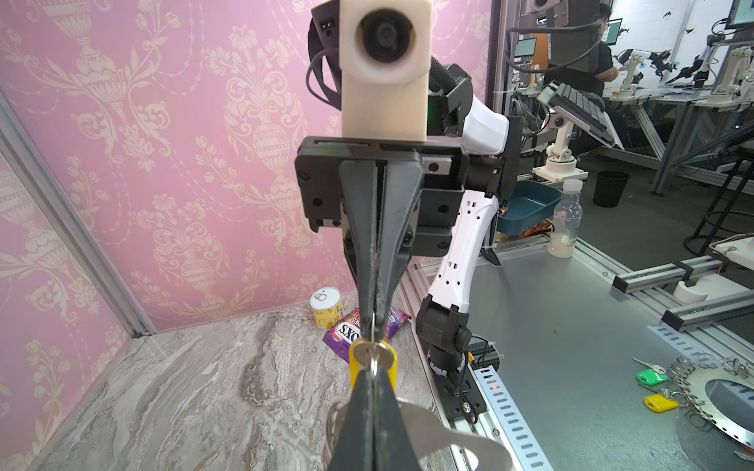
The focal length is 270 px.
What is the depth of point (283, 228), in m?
0.70
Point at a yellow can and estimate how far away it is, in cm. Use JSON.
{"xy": [326, 301], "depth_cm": 63.2}
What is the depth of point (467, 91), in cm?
25.2
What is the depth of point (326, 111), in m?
0.60
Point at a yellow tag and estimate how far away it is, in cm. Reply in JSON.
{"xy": [658, 404], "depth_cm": 41.8}
